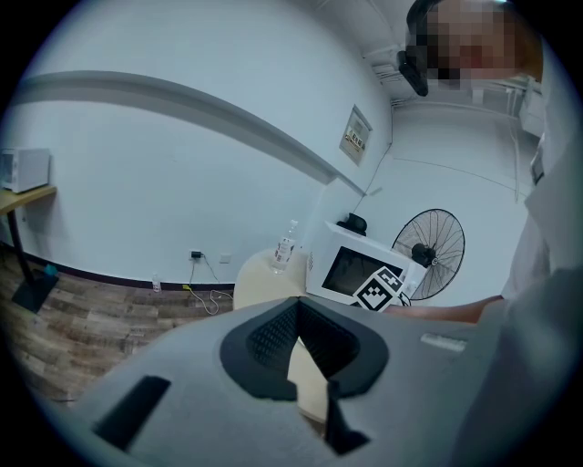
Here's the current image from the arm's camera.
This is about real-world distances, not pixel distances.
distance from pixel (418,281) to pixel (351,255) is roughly 33 centimeters
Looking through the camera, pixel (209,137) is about 72 centimeters away.
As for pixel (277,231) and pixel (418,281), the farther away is pixel (277,231).
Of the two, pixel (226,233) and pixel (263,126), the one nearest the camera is pixel (263,126).
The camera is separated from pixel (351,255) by 43 centimeters.
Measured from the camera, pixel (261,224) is 120 centimeters away.
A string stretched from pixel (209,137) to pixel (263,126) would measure 38 centimeters.
